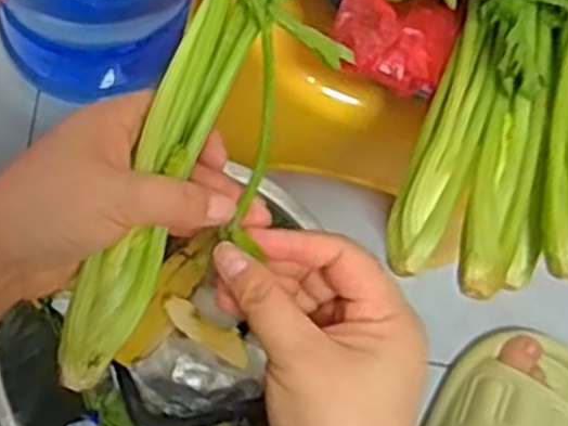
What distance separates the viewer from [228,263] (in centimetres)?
38.4

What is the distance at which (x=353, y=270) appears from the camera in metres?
0.39

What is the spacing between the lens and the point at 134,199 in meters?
0.35

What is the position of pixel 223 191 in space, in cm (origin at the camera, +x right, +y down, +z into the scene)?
(-2.9, -1.0, 39.3)

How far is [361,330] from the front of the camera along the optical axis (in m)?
0.38

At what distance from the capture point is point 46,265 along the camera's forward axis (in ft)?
1.16

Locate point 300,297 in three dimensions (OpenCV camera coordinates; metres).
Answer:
(0.004, 0.039, 0.417)

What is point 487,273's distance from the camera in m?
0.47

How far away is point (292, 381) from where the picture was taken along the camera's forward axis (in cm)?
37.0

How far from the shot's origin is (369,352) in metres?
0.37

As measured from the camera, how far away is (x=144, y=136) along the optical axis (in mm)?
377
